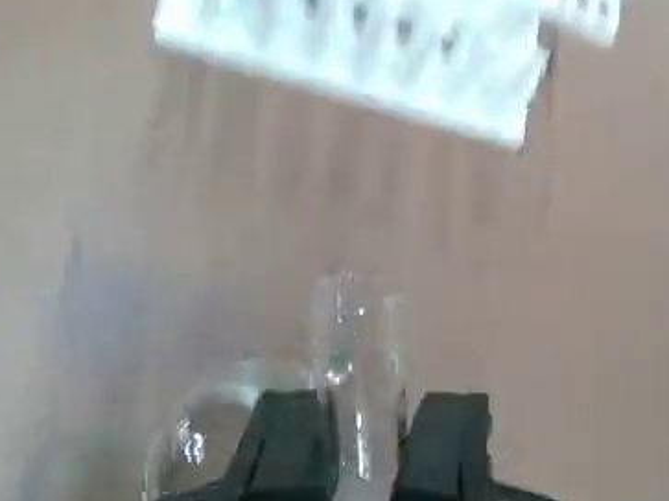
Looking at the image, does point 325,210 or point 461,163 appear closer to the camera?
point 325,210

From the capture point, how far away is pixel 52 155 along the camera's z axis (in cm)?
34.7

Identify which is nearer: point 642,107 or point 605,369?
point 605,369

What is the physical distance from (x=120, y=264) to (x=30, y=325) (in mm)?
45

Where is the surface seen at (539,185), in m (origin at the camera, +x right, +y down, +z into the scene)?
(0.124, -0.040, 0.420)

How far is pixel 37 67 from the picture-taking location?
353 mm

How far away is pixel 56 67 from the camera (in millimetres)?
355

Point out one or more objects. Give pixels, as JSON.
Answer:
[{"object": "test tube", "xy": [360, 492]}]

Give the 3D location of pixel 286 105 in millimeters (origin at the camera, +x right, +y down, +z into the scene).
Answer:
(-25, -78, 385)

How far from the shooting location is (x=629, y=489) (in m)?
0.395

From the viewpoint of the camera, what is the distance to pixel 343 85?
1.290 ft

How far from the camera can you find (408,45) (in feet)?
1.334

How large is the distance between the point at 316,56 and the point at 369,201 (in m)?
0.086

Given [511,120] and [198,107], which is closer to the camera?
[198,107]

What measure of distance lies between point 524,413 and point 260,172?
0.632 feet

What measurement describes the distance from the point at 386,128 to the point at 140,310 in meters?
0.162

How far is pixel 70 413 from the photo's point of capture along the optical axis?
1.074 ft

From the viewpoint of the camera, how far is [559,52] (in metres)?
0.446
